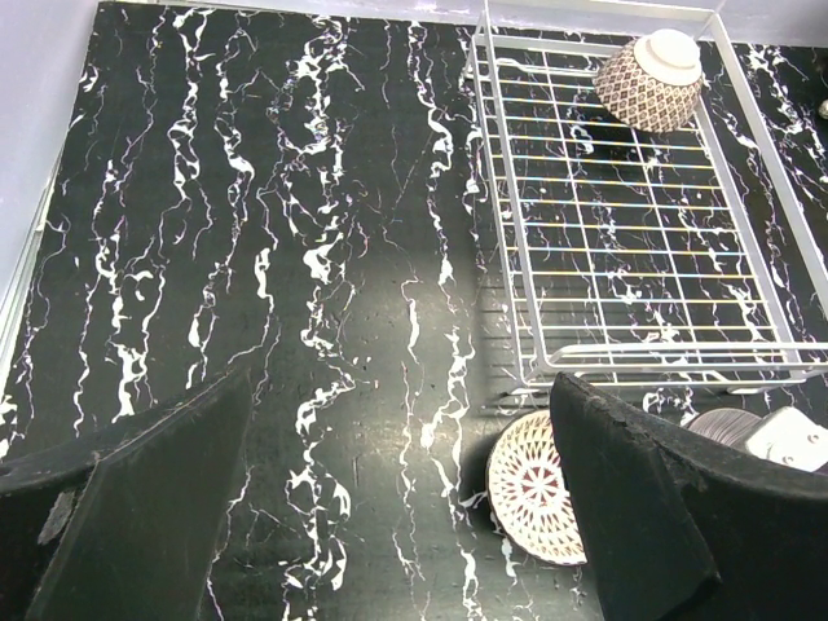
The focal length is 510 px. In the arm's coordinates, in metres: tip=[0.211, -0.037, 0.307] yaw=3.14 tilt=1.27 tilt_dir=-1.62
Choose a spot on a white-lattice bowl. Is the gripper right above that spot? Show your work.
White-lattice bowl: at (524, 478)
Spot straight below the gripper: (356, 472)
Gap right in the picture: about 0.139 m
Gap up in the picture: about -0.004 m
Picture right, in the arm's axes = (cos(yaw), sin(yaw)) = (cos(3.14), sin(3.14)) = (-1.000, 0.002)
Picture up, in the arm's axes = (-sin(yaw), cos(yaw)) = (-0.002, -1.000)
Move = gap right * picture right + gap up * picture up = 0.139 * (-1.000, 0.002) + (-0.004) * (-0.002, -1.000) = (-0.139, 0.004) m
New position = tip + move = (0.211, -0.037) + (-0.139, 0.004) = (0.072, -0.033) m
Distance to move = sqrt((-0.139)^2 + 0.004^2) = 0.139 m
Lined up (within 0.02 m)? 0.139 >= 0.02, so no
